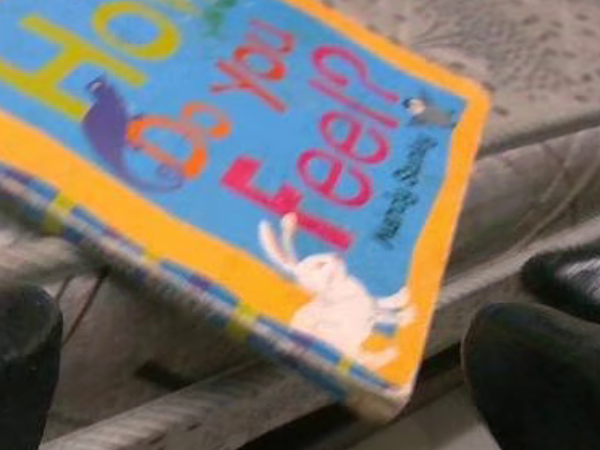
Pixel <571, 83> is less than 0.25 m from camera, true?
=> Nope
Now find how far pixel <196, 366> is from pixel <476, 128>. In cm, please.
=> ~16 cm
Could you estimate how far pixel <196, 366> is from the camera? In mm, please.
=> ~226 mm
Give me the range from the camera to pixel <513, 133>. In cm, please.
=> ~33 cm
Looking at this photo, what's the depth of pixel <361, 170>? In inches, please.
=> ~10 in
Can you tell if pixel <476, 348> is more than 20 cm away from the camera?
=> Nope
